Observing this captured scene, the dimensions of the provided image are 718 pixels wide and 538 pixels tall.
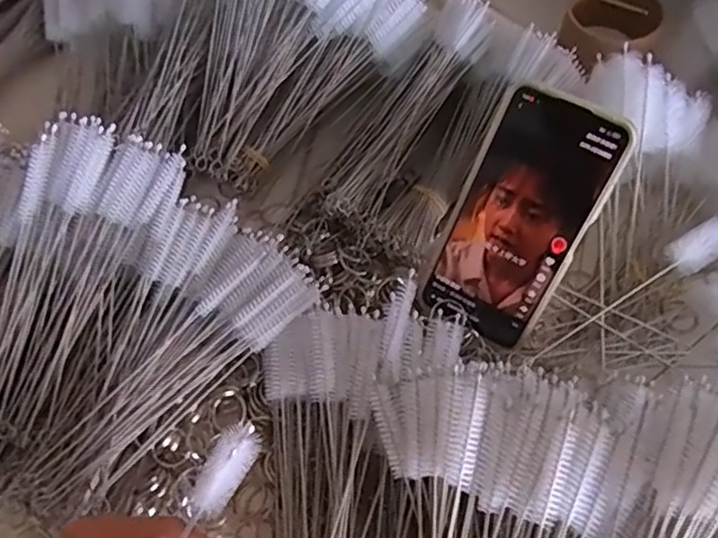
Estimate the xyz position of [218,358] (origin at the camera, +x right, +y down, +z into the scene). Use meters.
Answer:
(-0.088, 0.056, 0.386)

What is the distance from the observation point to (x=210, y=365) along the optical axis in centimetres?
38.6

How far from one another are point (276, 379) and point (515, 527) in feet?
0.54

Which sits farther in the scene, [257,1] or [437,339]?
[257,1]

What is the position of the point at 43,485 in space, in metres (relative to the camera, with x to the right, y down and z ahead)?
(-0.182, 0.125, 0.358)

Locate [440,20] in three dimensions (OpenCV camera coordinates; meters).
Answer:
(0.064, -0.194, 0.483)

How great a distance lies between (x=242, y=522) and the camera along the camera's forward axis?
381mm

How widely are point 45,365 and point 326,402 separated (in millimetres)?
182

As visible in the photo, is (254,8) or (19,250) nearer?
(19,250)

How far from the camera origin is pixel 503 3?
2.048 ft

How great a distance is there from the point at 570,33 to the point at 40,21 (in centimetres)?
48.0

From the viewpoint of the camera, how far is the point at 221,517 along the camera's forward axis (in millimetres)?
383

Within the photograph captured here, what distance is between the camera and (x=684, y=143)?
444 millimetres

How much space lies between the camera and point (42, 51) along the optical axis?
1.861ft

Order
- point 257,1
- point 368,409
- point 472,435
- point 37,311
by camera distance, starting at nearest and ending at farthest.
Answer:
point 472,435
point 368,409
point 37,311
point 257,1

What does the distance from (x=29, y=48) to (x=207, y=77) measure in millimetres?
210

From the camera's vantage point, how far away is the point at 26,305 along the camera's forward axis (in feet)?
1.29

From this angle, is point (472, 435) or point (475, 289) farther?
point (475, 289)

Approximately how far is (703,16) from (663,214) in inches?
7.33

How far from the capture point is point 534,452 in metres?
0.31

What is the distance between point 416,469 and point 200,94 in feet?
1.09

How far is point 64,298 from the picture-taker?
0.40 m

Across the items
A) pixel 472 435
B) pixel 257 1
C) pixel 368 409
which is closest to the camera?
pixel 472 435
